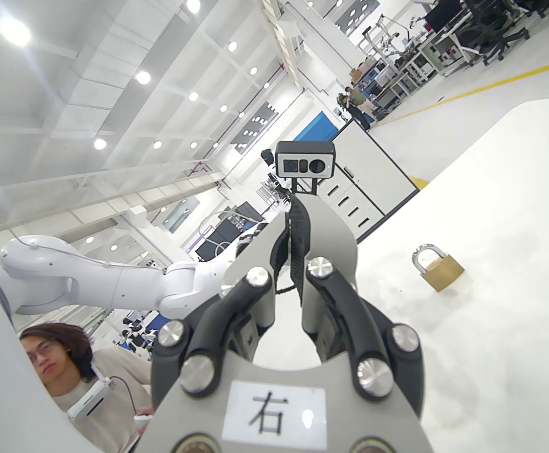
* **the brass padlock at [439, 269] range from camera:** 0.3 meters
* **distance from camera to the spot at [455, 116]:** 2.6 meters
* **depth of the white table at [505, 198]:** 0.3 meters
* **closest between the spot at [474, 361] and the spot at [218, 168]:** The spot at [474, 361]
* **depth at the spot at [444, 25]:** 3.4 meters
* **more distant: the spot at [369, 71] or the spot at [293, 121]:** The spot at [293, 121]
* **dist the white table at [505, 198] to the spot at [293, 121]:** 6.2 meters
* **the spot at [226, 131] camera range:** 6.2 meters
